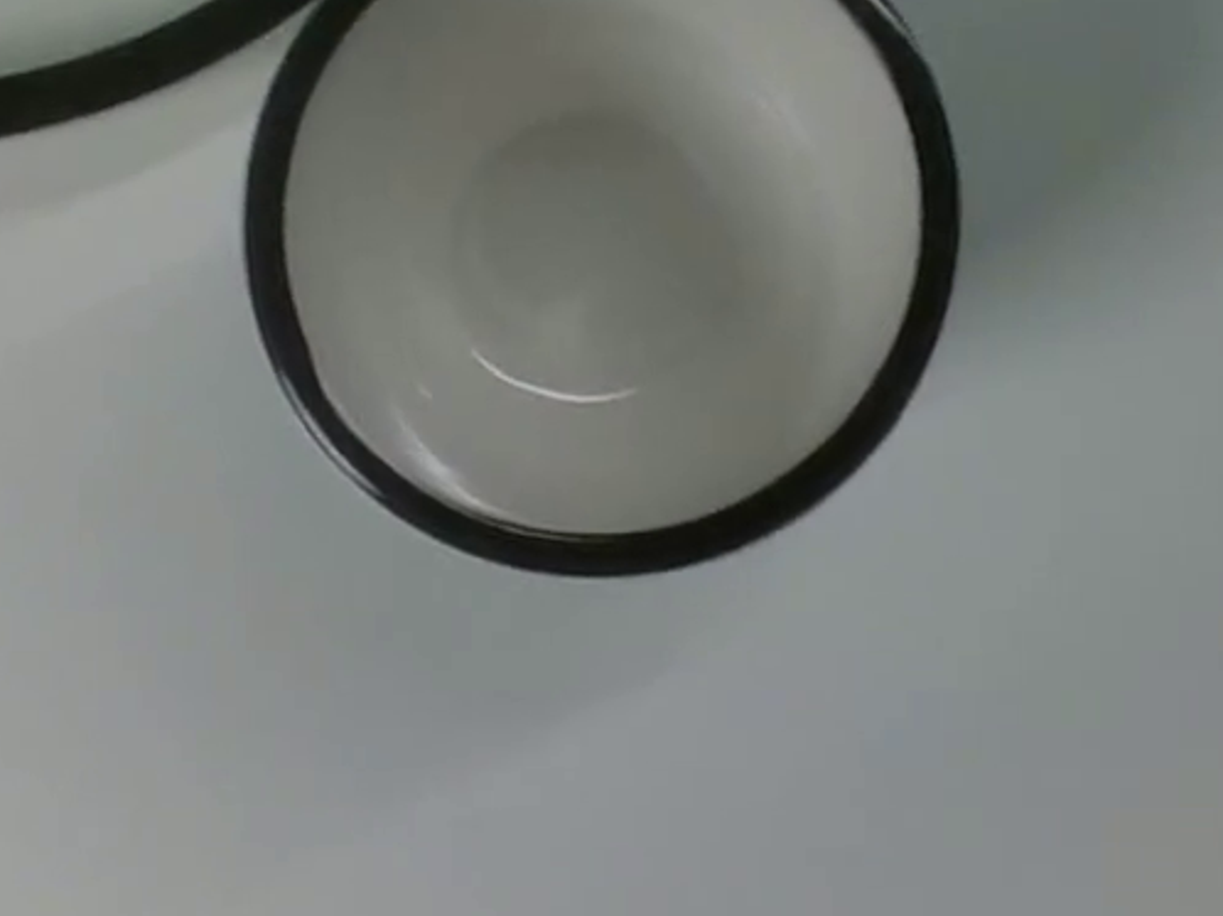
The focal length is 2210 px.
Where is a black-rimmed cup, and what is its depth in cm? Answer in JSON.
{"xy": [600, 170], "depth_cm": 30.4}
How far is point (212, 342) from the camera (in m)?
0.307
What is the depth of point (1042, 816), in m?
0.309
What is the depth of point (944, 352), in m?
0.313
